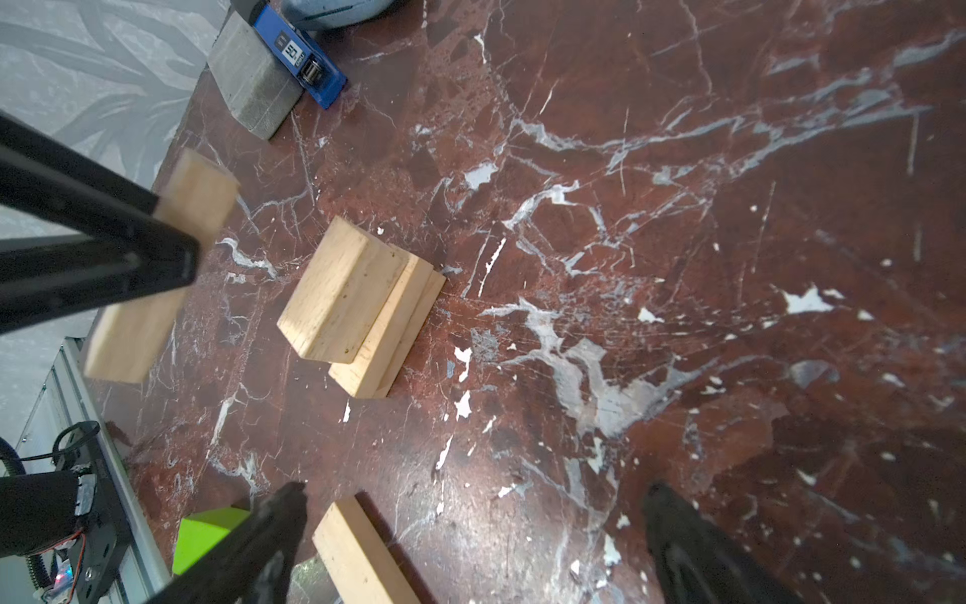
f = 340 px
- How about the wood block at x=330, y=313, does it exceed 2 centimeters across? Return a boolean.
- True
